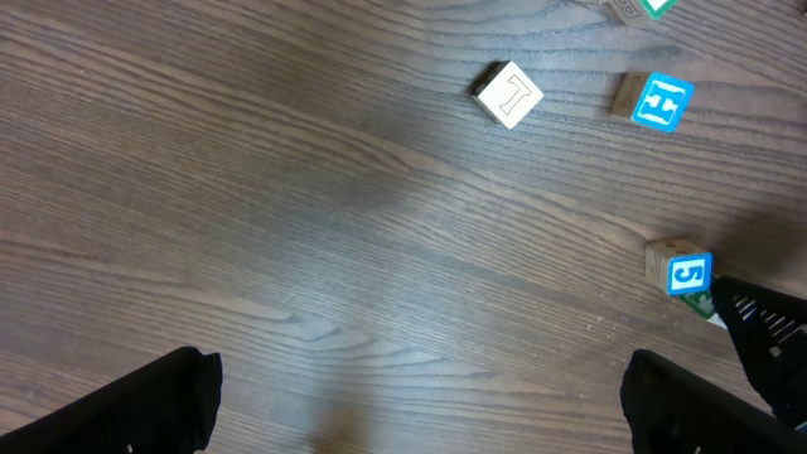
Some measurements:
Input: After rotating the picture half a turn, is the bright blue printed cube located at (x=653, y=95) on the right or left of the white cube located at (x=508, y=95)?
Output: left
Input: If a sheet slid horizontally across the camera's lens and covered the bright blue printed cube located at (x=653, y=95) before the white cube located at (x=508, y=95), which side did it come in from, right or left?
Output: right
